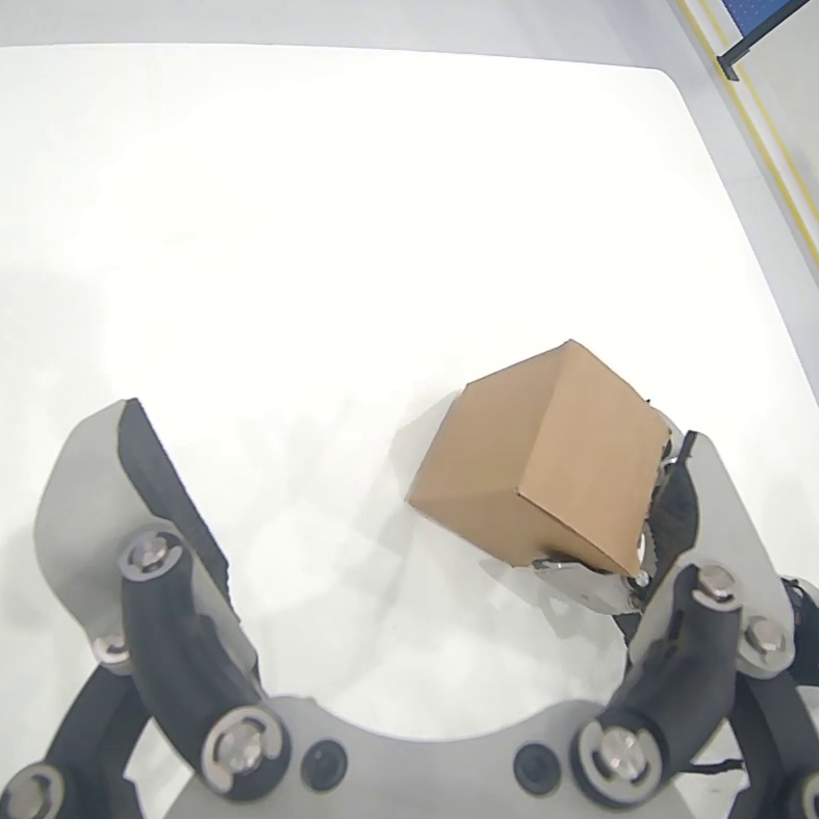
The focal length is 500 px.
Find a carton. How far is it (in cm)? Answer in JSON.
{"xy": [540, 464], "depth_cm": 20.8}
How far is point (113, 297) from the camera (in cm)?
20.5
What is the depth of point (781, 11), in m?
2.178
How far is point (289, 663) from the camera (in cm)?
21.1
